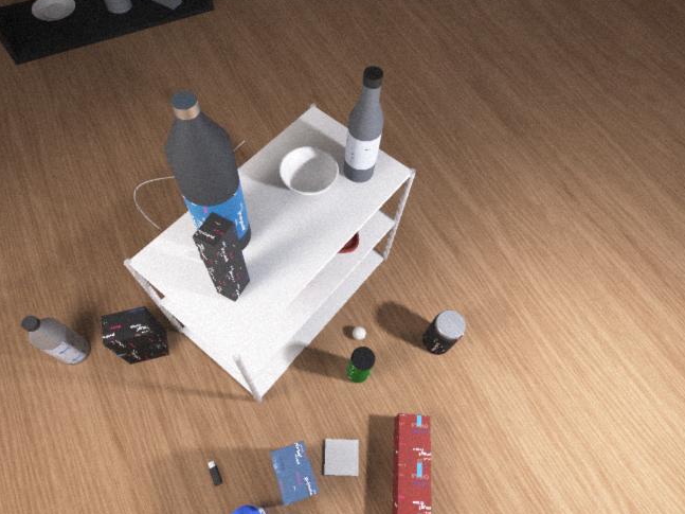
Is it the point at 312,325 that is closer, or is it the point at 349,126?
the point at 349,126

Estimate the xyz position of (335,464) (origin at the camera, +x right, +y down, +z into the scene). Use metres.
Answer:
(-0.017, 0.459, 0.984)

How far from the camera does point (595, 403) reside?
3.592ft

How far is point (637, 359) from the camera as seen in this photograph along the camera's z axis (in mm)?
1155

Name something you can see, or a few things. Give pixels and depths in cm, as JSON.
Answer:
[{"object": "box", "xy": [412, 468], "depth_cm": 93.8}, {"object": "can", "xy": [360, 364], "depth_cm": 96.5}, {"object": "tile", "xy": [341, 457], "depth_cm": 99.2}]

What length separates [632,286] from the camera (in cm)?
125.4

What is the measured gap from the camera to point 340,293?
117.6 centimetres

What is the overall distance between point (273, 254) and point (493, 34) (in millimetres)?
1395

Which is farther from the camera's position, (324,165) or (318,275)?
(318,275)

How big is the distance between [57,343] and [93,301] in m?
0.20

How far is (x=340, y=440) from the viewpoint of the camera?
1009mm

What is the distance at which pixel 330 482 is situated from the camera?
3.189ft

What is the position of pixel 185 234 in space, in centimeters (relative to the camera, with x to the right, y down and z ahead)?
(-28.2, -3.9, 81.3)

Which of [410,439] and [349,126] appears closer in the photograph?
[349,126]

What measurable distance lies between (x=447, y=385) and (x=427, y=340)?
0.12 m

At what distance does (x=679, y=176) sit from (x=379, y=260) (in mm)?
1016

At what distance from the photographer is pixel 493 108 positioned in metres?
1.54

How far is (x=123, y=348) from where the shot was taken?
96.5 centimetres
